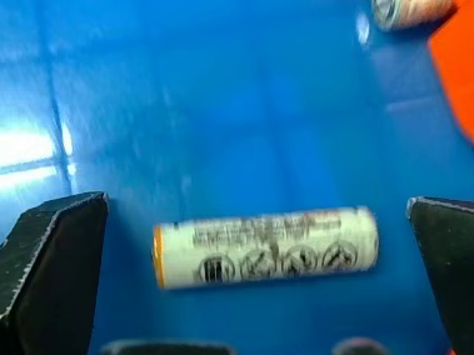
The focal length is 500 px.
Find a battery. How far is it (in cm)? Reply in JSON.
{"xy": [265, 249], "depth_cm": 9.5}
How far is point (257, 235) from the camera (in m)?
0.10
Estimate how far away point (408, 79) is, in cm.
11.7
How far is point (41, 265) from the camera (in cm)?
6.8
